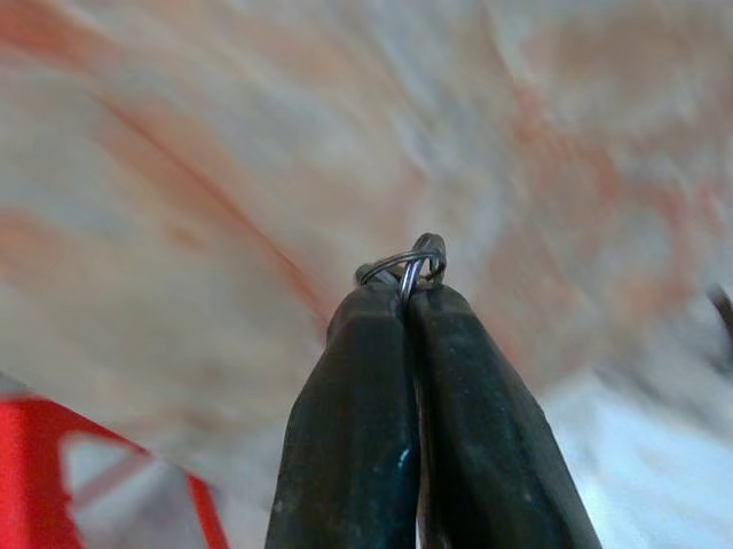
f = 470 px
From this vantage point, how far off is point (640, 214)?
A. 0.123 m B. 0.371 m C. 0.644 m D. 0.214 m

B

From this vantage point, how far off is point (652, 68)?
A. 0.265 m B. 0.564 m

A

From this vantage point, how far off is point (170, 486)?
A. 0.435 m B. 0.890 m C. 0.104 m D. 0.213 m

B

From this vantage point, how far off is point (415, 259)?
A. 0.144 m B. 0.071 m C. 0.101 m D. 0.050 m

C

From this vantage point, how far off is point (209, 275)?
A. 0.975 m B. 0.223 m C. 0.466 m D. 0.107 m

B

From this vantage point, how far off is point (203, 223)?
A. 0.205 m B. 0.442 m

A

